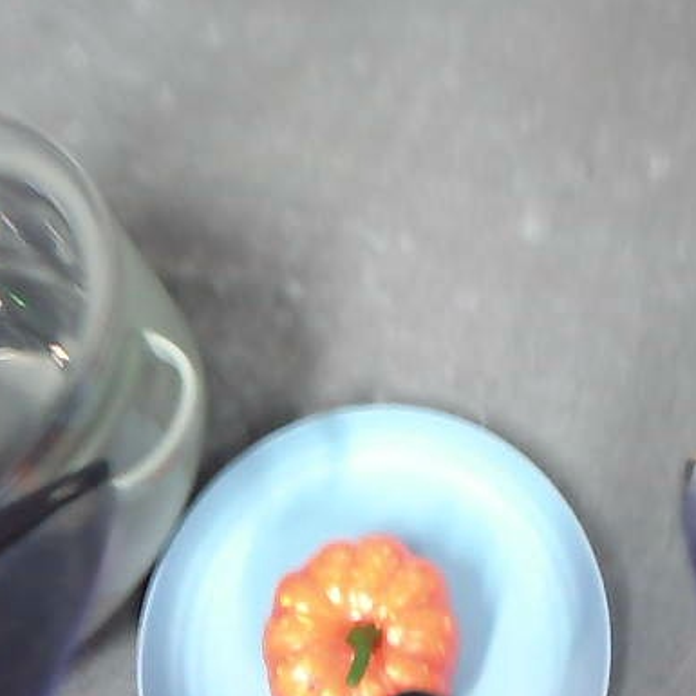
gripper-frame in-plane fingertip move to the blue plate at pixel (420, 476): right: 1.0 cm, then down: 14.0 cm
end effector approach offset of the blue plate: 22.8 cm
